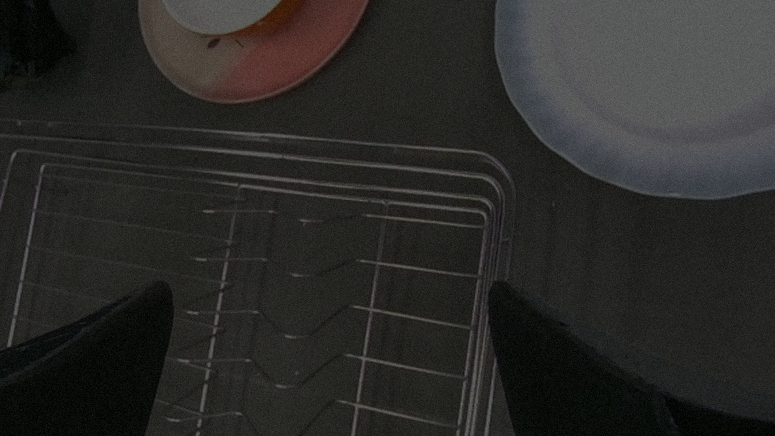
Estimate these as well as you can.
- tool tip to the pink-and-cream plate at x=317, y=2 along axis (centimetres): 29.8
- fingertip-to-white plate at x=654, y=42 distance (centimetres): 27.3
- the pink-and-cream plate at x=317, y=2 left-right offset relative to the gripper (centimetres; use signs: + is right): -1.4
